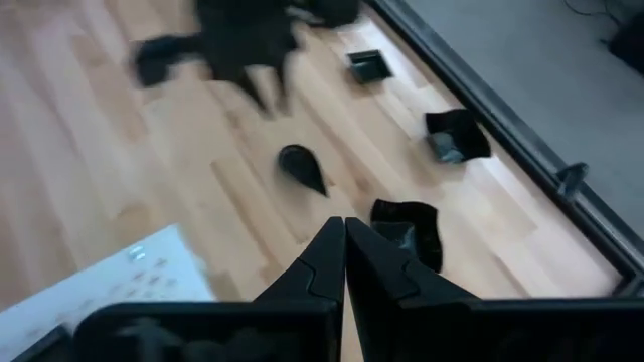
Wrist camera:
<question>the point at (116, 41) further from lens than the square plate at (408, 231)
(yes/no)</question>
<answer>Yes</answer>
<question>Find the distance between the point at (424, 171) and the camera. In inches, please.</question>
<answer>About 18.8 in</answer>
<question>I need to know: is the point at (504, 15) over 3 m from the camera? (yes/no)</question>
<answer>No</answer>
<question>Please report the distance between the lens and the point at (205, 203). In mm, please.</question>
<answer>About 410 mm</answer>
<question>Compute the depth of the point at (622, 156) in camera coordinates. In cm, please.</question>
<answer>About 174.8 cm</answer>
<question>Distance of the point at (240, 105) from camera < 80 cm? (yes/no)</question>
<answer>Yes</answer>
